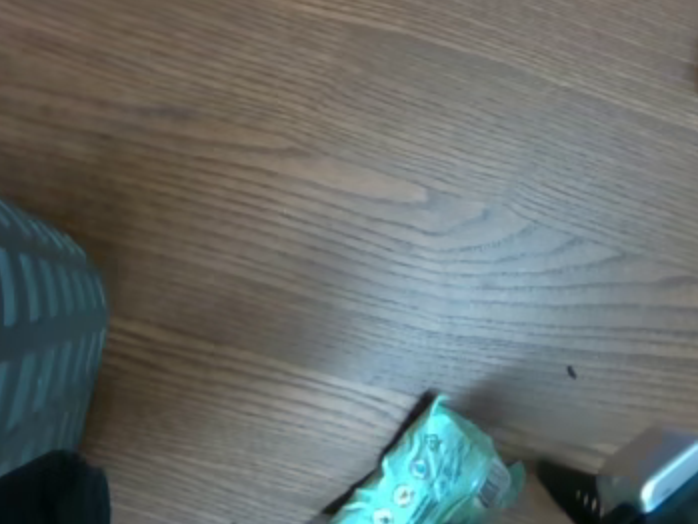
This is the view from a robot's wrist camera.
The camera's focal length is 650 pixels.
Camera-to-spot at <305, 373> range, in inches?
15.2 inches.
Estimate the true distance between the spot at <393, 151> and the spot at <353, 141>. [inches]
1.0 inches.
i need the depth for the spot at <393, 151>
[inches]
15.5 inches.
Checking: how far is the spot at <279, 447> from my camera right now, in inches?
15.1 inches.
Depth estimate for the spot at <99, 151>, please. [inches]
15.1 inches.
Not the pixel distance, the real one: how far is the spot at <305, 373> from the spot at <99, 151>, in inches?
6.8 inches.
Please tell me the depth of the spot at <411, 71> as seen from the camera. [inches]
15.6 inches.
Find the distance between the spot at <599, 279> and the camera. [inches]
15.7 inches.
